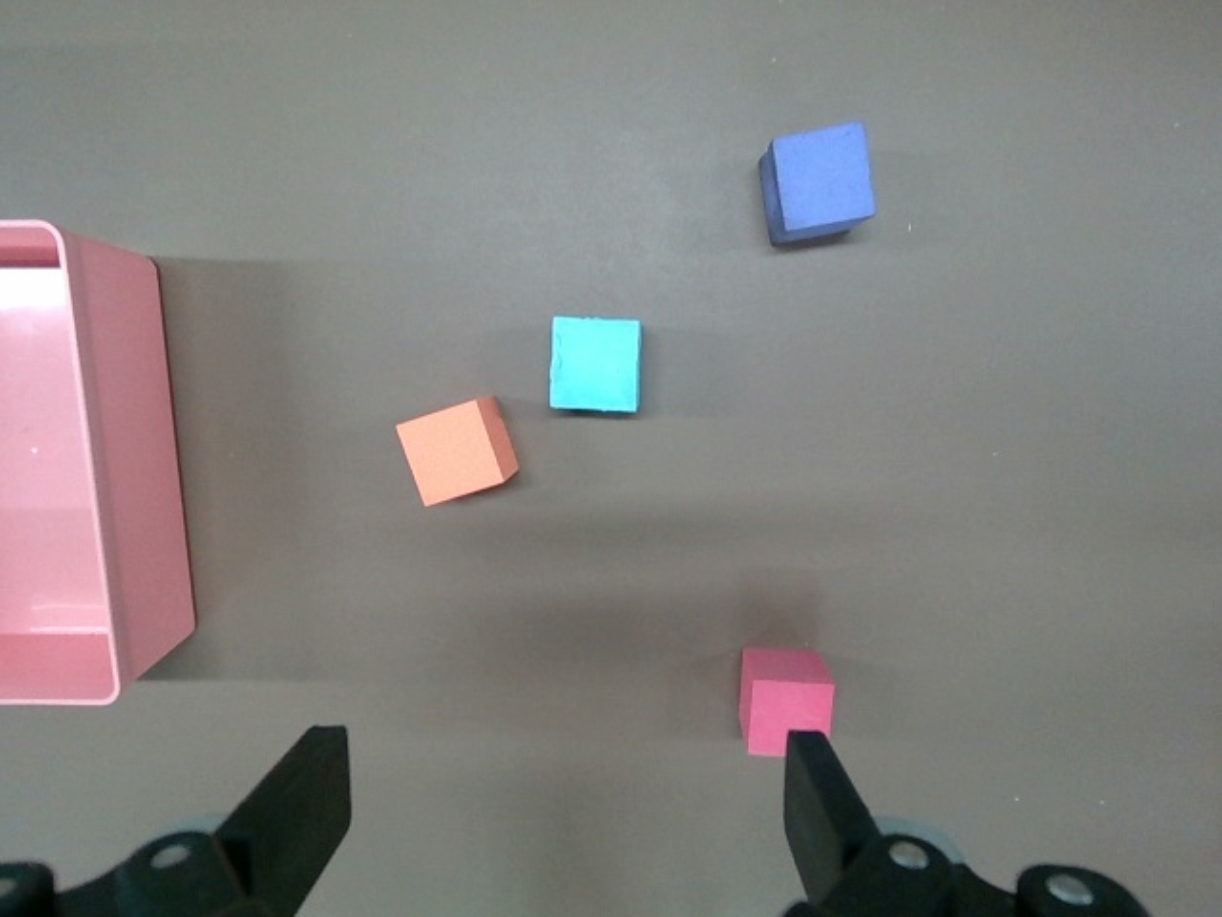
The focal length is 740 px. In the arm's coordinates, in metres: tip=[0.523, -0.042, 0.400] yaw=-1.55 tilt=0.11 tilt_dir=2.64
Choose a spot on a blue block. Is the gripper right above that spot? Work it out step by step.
Blue block: at (816, 170)
Spot straight below the gripper: (633, 450)
Gap right in the picture ≈ 0.121 m
Gap up in the picture ≈ 0.188 m
Picture right, in the arm's axes = (cos(yaw), sin(yaw)) = (cos(-1.55), sin(-1.55)) = (0.021, -1.000)
Picture up, in the arm's axes = (-sin(yaw), cos(yaw)) = (1.000, 0.021)
Move = gap right × picture right + gap up × picture up = 0.121 × (0.021, -1.000) + 0.188 × (1.000, 0.021) = (0.191, -0.117) m
Target = tip + move = (0.523, -0.042) + (0.191, -0.117) = (0.714, -0.159) m
Distance to move = √(0.191² + (-0.117)²) = 0.224 m
Lined up (within 0.02 m)? 0.224 ≥ 0.02, so no
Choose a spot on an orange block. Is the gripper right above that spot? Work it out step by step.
Orange block: at (461, 449)
Spot straight below the gripper: (633, 450)
Gap right in the picture ≈ -0.116 m
Gap up in the picture ≈ 0.012 m
Picture right, in the arm's axes = (cos(yaw), sin(yaw)) = (cos(-1.55), sin(-1.55)) = (0.021, -1.000)
Picture up, in the arm's axes = (-sin(yaw), cos(yaw)) = (1.000, 0.021)
Move = gap right × picture right + gap up × picture up = -0.116 × (0.021, -1.000) + 0.012 × (1.000, 0.021) = (0.010, 0.116) m
Target = tip + move = (0.523, -0.042) + (0.010, 0.116) = (0.533, 0.074) m
Distance to move = √(0.010² + 0.116²) = 0.116 m
Lined up (within 0.02 m)? 0.116 ≥ 0.02, so no
